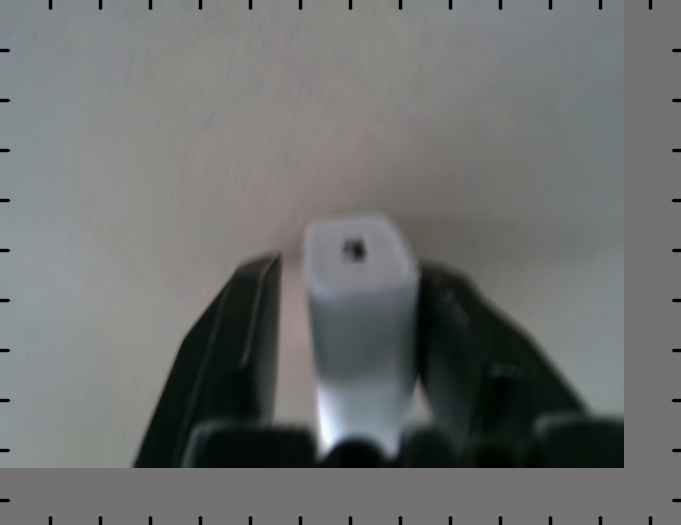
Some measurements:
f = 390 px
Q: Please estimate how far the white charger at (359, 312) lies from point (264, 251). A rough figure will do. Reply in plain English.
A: About 0.04 m apart.
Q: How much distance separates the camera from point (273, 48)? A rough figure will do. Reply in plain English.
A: It's roughly 0.09 m from the lens.
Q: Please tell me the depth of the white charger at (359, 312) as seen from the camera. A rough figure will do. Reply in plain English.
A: Depth: 0.08 m.
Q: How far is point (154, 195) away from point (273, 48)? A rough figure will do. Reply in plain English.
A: I get 0.05 m.
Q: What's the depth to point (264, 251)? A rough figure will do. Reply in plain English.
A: I'd say 0.11 m.
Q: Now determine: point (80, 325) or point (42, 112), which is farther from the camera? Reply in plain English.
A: Point (80, 325), I'd say.
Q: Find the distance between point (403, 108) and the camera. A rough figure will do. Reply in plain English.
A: It's 0.09 m away.
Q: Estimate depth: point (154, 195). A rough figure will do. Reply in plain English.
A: Close to 0.11 m.
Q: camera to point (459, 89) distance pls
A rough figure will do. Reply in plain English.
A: Point (459, 89) sits about 0.09 m away.
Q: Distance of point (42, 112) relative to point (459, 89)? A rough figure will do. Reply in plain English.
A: approx 0.10 m
